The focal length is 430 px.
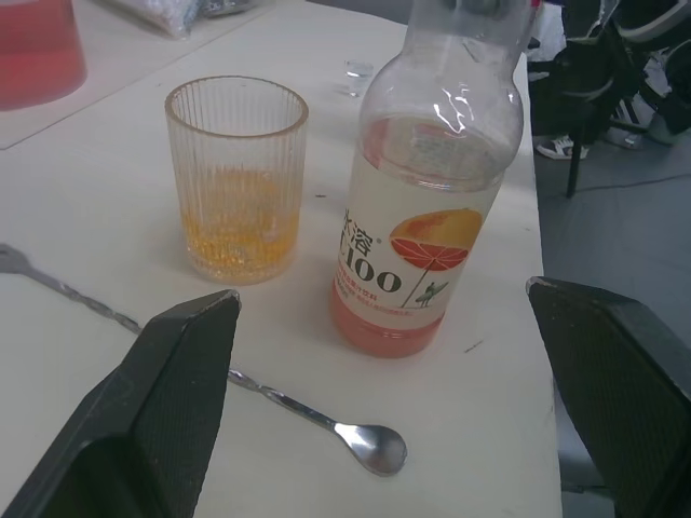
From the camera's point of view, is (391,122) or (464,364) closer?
(391,122)

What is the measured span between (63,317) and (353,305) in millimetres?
147

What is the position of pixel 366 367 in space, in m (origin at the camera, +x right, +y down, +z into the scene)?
(0.011, 0.054, 0.214)

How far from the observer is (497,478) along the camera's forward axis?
18.0cm

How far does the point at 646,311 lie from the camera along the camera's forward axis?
7.2 centimetres

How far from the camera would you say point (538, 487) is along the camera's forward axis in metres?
0.179

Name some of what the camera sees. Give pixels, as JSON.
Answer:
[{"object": "ribbed glass", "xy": [235, 178]}]

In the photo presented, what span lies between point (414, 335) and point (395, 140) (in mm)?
99

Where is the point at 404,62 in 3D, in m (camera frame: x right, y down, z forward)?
(0.022, -0.073, 0.156)

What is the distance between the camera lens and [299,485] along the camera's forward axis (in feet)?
0.555

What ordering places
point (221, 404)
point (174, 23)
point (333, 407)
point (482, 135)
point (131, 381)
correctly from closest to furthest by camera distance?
point (131, 381) < point (221, 404) < point (482, 135) < point (333, 407) < point (174, 23)

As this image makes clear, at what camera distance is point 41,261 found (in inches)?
9.33

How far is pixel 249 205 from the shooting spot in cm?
21.2

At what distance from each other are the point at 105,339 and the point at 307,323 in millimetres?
100

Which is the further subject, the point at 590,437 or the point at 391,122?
the point at 391,122

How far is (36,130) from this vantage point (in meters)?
0.333

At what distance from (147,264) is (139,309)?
0.033 m

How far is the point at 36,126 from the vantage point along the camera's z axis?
1.098 feet
